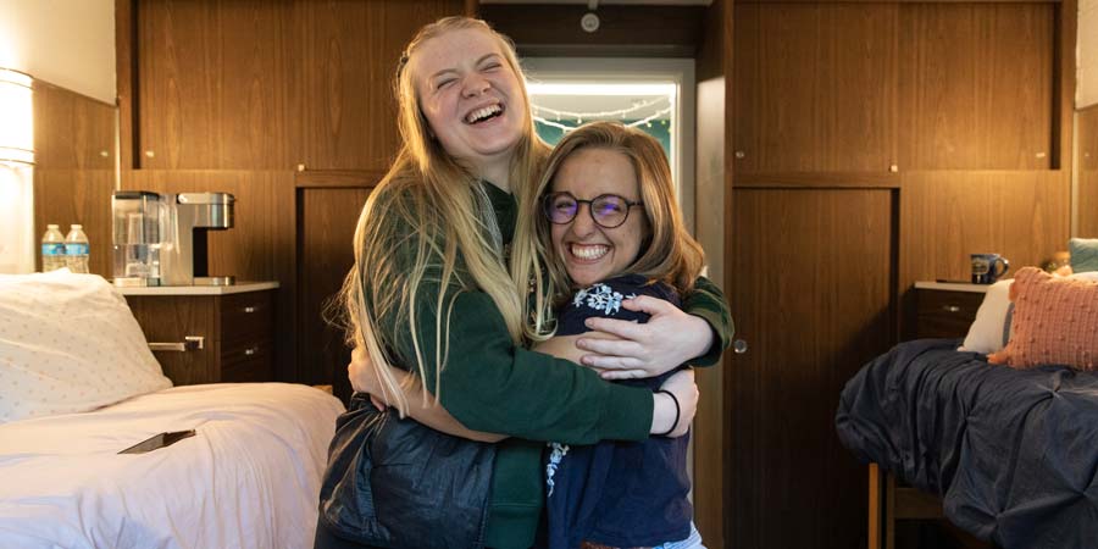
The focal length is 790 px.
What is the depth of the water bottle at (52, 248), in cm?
286.1
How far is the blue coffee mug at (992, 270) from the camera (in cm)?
322.5
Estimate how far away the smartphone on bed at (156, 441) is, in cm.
200.0
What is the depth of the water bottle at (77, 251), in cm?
292.2
